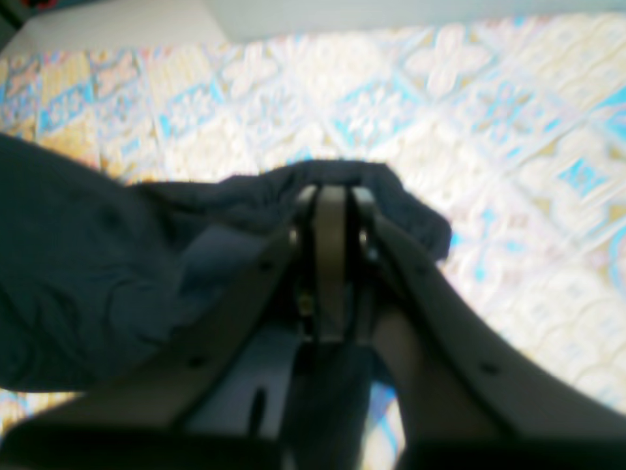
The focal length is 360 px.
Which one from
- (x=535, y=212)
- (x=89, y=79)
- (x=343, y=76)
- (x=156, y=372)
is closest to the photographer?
(x=156, y=372)

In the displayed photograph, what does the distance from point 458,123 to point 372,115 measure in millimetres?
83

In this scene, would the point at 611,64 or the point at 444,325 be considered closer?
the point at 444,325

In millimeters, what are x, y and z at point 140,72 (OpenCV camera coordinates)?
(-244, -232, 531)

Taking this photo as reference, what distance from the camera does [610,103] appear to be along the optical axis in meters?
0.269

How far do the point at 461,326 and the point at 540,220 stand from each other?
9.10 inches

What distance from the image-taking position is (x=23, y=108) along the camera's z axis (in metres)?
0.602

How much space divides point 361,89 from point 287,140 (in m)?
0.094

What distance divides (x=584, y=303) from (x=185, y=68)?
0.520 meters

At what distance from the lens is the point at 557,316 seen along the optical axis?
217 mm

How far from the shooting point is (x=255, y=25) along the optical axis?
1.484 feet

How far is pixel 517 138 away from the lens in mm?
283

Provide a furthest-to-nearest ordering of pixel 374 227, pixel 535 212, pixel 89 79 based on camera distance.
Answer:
1. pixel 89 79
2. pixel 535 212
3. pixel 374 227

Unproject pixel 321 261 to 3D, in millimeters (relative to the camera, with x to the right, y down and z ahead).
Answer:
(2, 7, 96)

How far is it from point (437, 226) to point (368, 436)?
0.482ft

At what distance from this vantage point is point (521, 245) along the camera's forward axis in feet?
0.798

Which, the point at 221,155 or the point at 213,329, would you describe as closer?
the point at 213,329

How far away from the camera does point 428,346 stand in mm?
65

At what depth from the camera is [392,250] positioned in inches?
3.40

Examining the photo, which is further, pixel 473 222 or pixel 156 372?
pixel 473 222

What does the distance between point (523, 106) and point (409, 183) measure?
0.120 meters

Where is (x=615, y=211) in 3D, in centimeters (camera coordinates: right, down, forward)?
(21.1, -1.6, 23.1)

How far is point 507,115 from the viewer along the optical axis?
29.5cm
